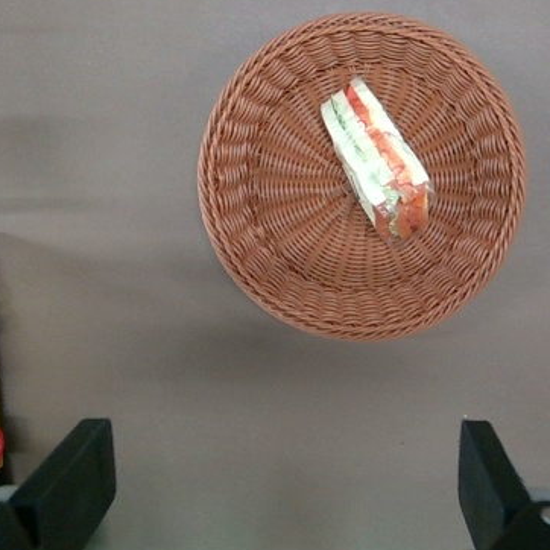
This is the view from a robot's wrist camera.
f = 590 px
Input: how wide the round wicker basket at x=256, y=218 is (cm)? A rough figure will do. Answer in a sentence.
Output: The estimated width of the round wicker basket at x=256, y=218 is 29 cm.
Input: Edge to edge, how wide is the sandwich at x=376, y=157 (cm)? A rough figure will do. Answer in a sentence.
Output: The sandwich at x=376, y=157 is approximately 5 cm in width.
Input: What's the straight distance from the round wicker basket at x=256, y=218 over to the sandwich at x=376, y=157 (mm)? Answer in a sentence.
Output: The actual distance between the round wicker basket at x=256, y=218 and the sandwich at x=376, y=157 is close to 158 mm.
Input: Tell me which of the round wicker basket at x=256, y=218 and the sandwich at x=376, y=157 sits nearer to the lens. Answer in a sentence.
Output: Between the round wicker basket at x=256, y=218 and the sandwich at x=376, y=157, the one more in the foreground is the sandwich.
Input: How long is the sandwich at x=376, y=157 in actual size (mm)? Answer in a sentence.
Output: The overall length of the sandwich at x=376, y=157 works out to 143 mm.
